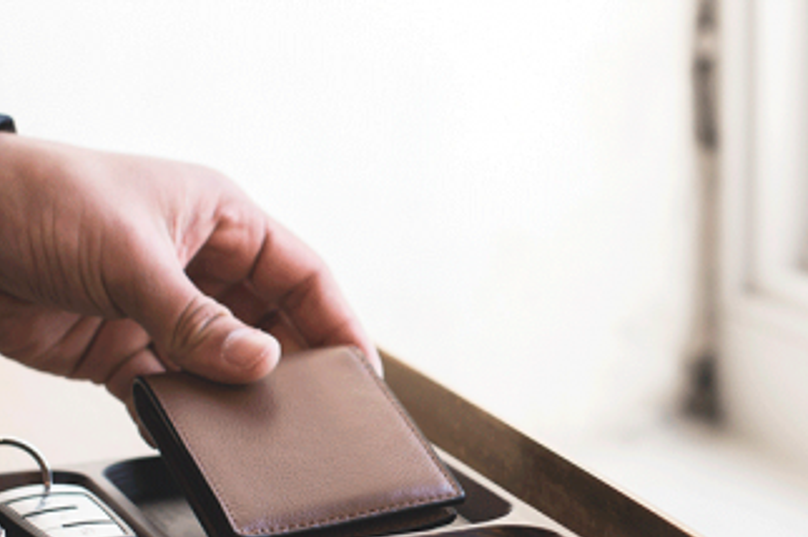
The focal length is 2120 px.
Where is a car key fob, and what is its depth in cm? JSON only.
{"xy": [63, 530], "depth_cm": 54.7}
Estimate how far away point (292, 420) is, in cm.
57.6
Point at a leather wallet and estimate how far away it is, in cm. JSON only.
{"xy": [297, 455], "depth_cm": 56.4}
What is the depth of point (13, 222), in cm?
61.5
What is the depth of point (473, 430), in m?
0.652
